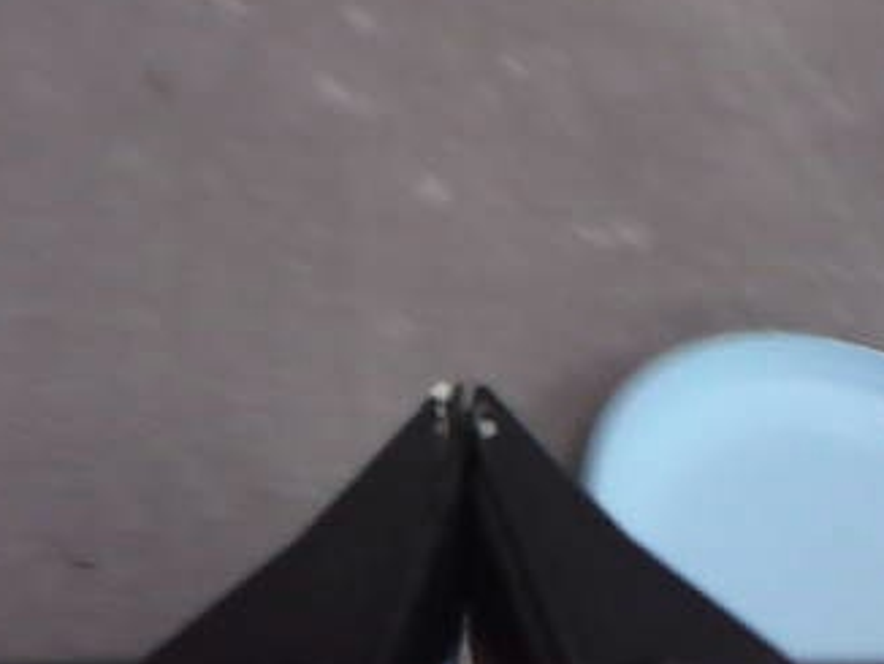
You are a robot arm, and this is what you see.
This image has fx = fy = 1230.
Prompt: how far to strafe and how far to raise or lower to aim at the plate at (877,508)
Response: 141 millimeters to the right, then 179 millimeters down.

Prompt: Ignoring left-right and up-down, how far ahead of the fingers along the gripper's pointing direction is the plate at (877,508)?
Response: 239 millimeters.

